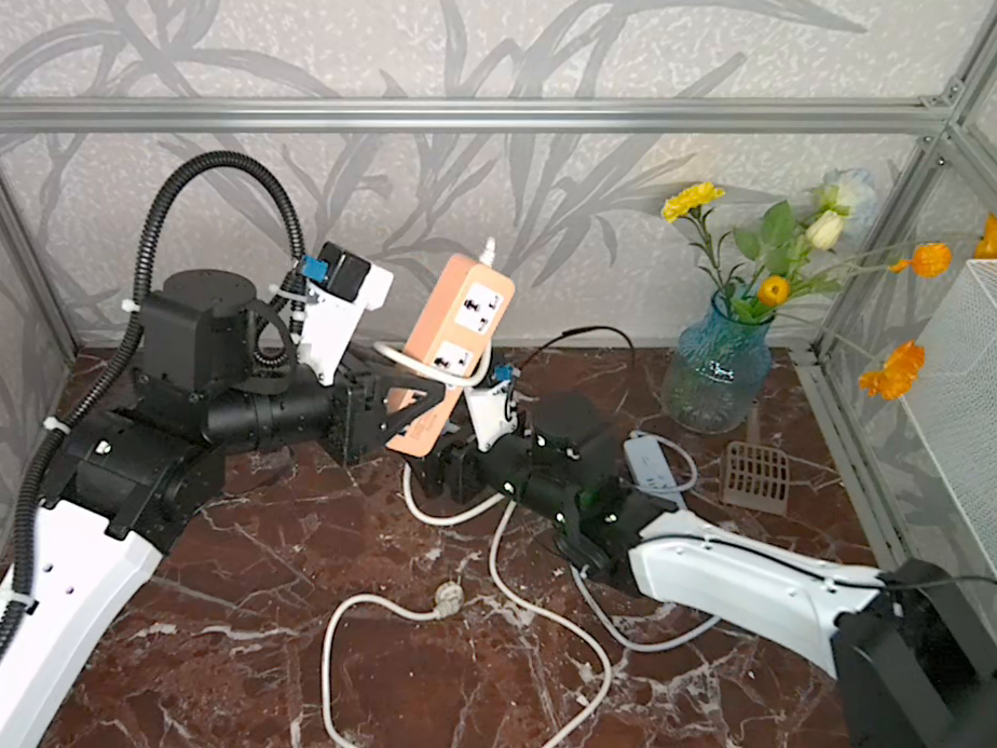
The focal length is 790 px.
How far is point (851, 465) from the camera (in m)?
1.12
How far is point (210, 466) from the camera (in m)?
0.49
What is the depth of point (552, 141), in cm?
101.6
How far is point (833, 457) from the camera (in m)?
1.12
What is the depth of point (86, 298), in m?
1.20
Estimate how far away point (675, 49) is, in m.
0.92
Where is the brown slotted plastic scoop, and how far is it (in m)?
(758, 474), 1.051 m
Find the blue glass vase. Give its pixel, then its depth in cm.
(715, 375), 104.8 cm
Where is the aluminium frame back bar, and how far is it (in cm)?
(313, 117), 137.5 cm
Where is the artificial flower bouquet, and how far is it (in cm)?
(760, 272), 102.5 cm
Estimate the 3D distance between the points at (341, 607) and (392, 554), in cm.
16.3
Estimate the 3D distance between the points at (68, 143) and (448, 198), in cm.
49.3
